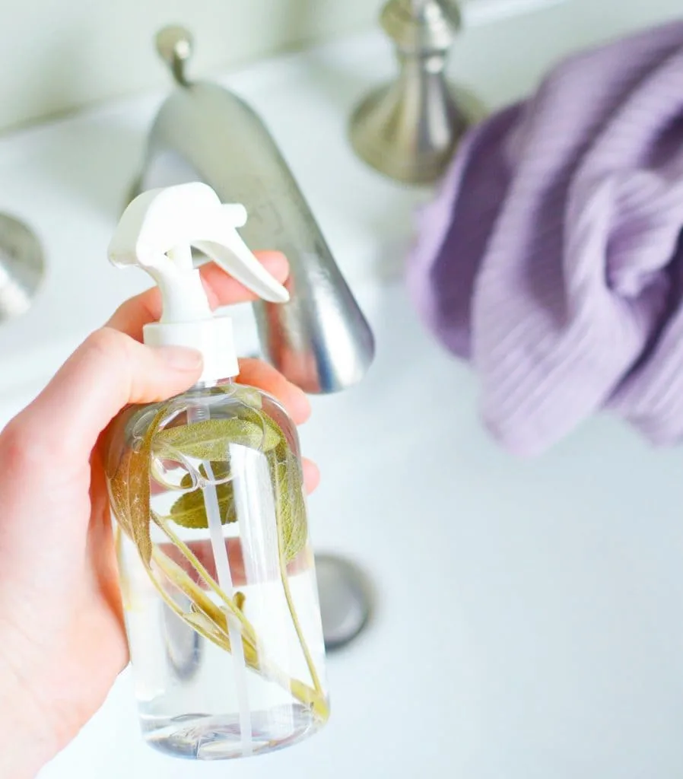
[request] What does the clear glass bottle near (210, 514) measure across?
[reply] 6.7 cm
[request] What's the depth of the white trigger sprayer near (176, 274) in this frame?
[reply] 47.3 cm
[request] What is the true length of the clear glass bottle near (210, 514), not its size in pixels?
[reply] 20.4 cm
